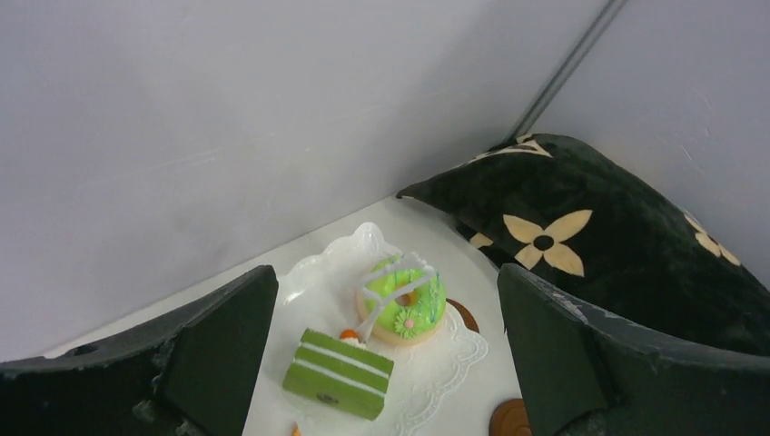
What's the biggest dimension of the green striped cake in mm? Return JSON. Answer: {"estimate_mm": 63}
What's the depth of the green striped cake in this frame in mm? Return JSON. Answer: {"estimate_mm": 250}
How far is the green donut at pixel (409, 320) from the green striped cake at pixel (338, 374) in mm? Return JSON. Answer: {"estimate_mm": 64}
